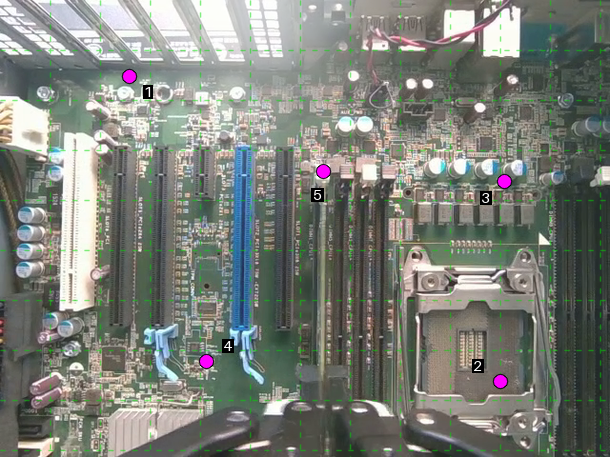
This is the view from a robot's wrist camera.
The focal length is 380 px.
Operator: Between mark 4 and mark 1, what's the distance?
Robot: About 154 mm.
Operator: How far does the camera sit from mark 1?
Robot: About 196 mm.
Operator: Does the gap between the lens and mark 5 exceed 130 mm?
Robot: Yes.
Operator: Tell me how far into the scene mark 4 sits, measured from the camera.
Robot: About 192 mm.
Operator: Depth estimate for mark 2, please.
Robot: About 189 mm.
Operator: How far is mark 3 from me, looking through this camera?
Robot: About 194 mm.
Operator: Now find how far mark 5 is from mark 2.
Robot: About 139 mm.
